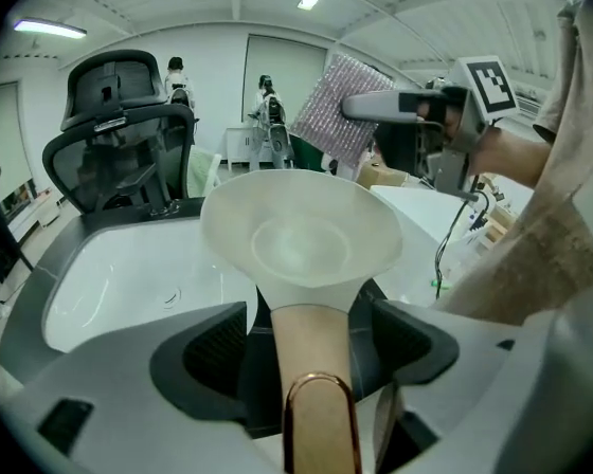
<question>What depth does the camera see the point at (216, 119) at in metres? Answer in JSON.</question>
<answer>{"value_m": 2.35}</answer>
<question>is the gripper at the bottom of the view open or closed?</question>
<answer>closed around a handle</answer>
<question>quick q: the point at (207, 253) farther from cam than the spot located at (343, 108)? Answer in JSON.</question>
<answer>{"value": true}</answer>
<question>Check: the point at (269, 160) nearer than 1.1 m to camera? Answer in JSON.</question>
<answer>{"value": false}</answer>
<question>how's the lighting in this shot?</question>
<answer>bright indoor lighting, slightly greenish</answer>
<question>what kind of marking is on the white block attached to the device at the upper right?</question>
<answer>it has a black and white square marker pattern, like a fiducial tag.</answer>
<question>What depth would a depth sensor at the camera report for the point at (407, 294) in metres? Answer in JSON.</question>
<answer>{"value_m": 1.05}</answer>
